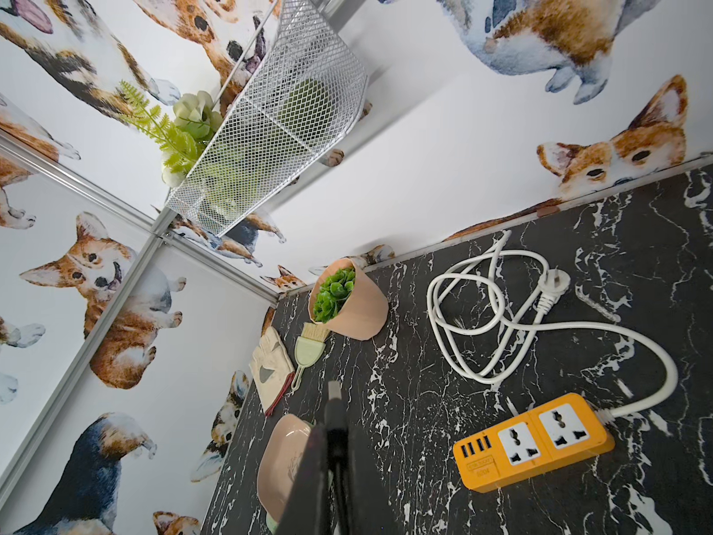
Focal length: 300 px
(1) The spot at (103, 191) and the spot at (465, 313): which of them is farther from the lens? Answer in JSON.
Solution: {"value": "spot at (103, 191)"}
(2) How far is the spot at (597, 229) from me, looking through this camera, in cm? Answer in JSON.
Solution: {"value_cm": 42.7}
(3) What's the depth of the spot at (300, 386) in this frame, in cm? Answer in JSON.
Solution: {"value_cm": 72.0}
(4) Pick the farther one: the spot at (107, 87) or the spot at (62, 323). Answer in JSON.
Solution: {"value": "spot at (62, 323)"}
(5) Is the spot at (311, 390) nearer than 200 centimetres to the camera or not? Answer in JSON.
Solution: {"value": true}
